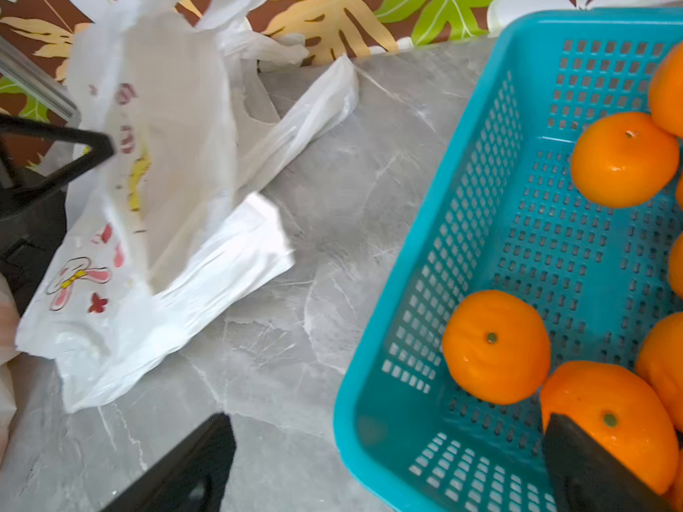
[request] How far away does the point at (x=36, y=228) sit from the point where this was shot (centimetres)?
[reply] roughly 49.6 cm
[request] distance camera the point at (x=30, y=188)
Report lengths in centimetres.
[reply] roughly 25.5 cm
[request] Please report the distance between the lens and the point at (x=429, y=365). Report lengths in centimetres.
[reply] roughly 24.8 cm
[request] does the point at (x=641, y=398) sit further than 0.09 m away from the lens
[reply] yep
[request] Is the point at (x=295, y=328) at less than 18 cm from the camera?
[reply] nope
